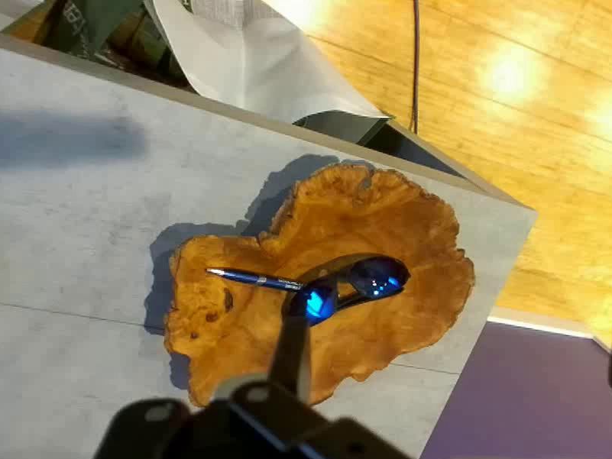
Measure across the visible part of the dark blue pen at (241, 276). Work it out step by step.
Real size ≈ 9.8 cm
Opposite edges: (206, 270), (302, 287)
Size in the image = √((302 - 206)² + (287 - 270)²) = 97 px
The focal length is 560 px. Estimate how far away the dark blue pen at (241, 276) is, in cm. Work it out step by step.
Distance from the camera = focal length · real size / size in the image = 560 · 9.8 / 97 = 56.6 cm
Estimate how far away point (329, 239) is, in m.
0.553
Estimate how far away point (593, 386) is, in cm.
167.3
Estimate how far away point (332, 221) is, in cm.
53.6
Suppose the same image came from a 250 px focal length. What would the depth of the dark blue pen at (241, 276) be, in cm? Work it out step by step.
Distance from the camera = focal length · real size / size in the image = 250 · 9.8 / 97 = 25.3 cm
